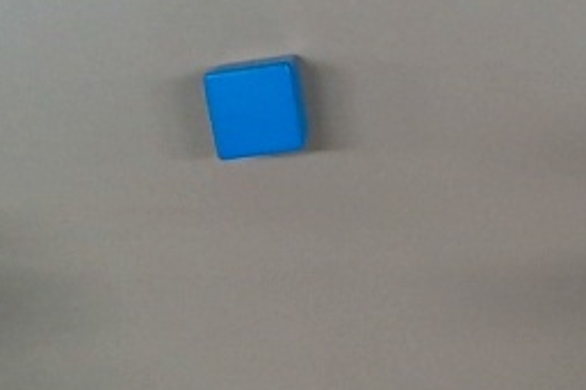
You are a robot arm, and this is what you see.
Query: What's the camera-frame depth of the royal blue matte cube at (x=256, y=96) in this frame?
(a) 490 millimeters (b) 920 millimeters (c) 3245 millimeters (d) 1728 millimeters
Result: (a) 490 millimeters
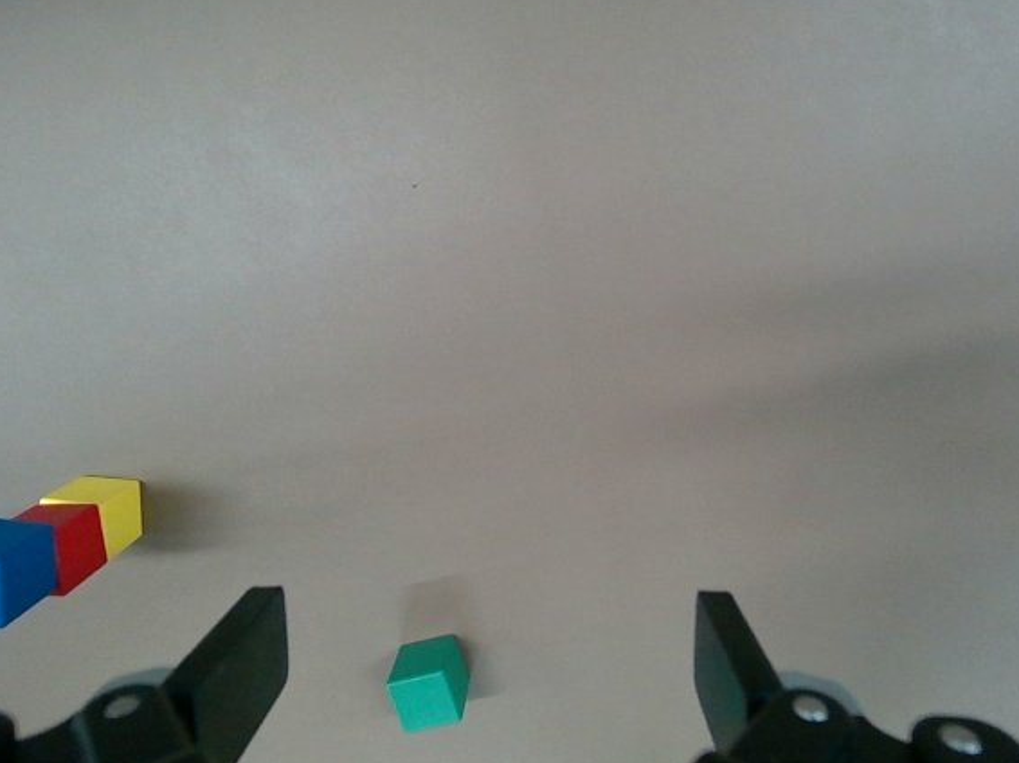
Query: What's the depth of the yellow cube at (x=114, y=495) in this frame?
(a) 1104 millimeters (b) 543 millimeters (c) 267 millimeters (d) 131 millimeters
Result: (b) 543 millimeters
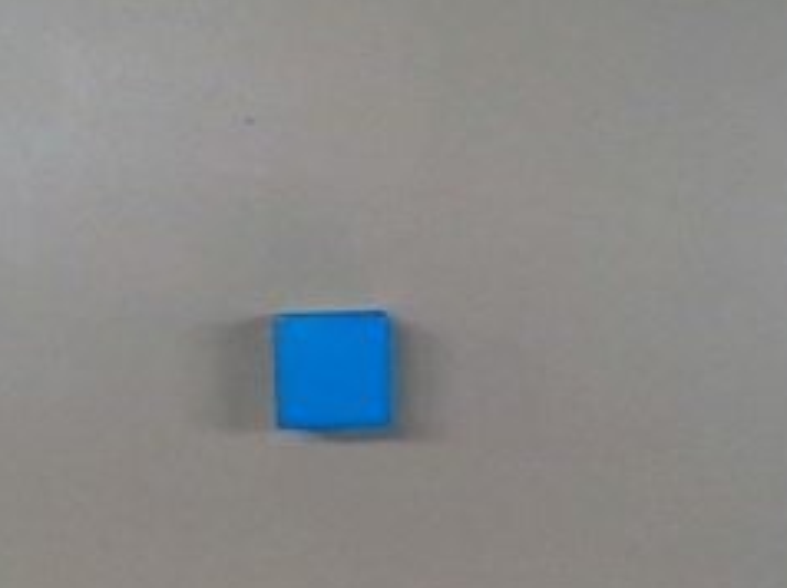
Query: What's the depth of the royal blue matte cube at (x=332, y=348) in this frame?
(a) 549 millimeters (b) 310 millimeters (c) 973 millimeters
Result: (a) 549 millimeters
